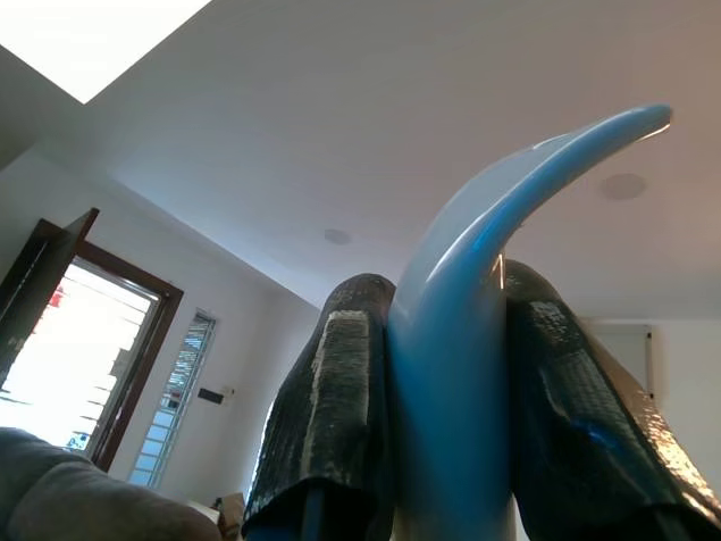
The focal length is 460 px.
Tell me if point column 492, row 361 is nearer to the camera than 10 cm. yes
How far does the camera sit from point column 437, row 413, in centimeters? 6.6 cm
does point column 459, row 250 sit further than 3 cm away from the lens yes
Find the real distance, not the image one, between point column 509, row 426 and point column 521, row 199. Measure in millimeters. 33 mm
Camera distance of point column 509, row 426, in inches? 2.6 in
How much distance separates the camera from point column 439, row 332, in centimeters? 6.5 cm
